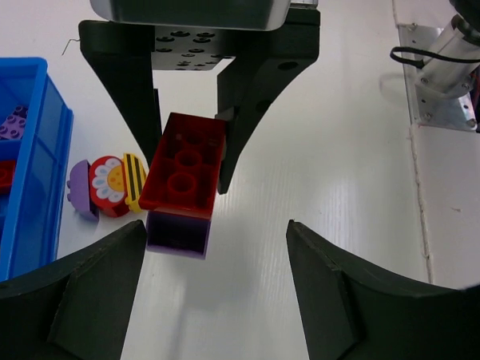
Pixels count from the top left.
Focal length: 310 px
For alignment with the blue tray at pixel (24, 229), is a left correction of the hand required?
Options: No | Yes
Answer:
Yes
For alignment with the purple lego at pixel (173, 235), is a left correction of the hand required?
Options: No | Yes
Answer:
Yes
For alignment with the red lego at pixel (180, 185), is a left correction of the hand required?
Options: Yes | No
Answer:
Yes
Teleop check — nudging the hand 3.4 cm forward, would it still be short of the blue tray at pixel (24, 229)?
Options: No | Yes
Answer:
Yes
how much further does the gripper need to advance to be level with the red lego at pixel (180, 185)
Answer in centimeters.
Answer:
1.5 cm
